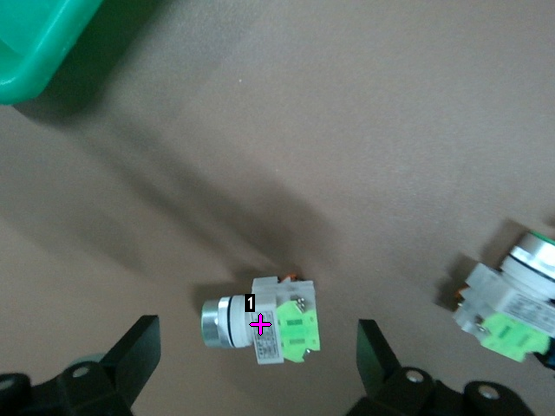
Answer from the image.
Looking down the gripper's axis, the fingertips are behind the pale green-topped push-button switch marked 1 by 0.9 centimeters.
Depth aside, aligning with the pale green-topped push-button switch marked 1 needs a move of 0.0 centimeters right and 0.3 centimeters up.
